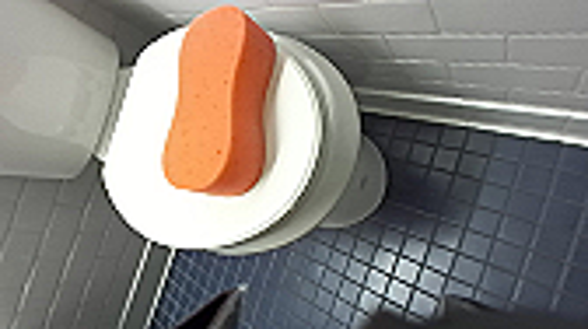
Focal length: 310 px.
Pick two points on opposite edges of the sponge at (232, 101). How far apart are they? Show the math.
True size ~ 10.6 cm
Opposite edges: (181, 97), (264, 105)
Size in the image = sqrt((264 - 181)**2 + (105 - 97)**2) = 83 px
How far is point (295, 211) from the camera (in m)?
0.38
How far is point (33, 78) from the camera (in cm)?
57.4
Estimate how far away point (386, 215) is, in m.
0.74
